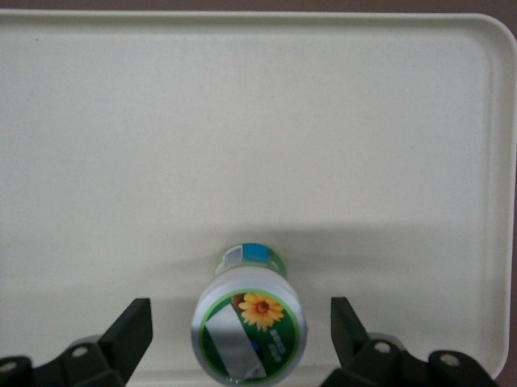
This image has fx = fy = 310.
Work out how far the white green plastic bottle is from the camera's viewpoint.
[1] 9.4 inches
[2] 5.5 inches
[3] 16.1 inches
[2]
